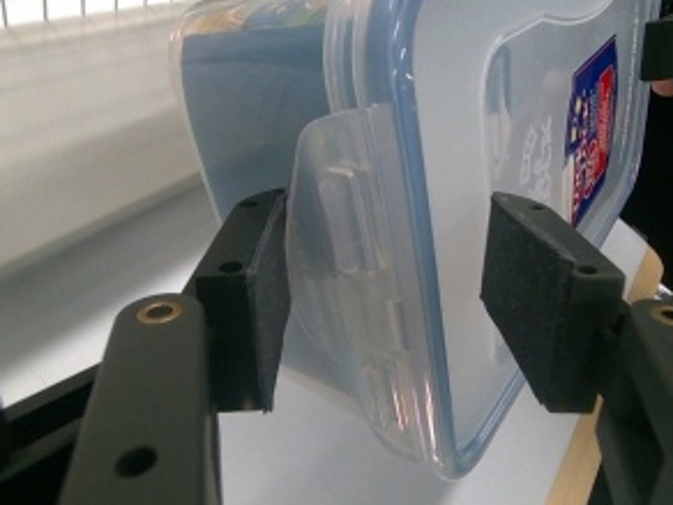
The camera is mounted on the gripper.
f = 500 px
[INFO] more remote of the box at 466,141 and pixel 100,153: pixel 100,153
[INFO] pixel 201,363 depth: 66 millimetres
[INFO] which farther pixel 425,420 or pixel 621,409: pixel 425,420
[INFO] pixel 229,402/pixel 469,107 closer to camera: pixel 229,402
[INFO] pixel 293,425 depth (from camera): 245 millimetres
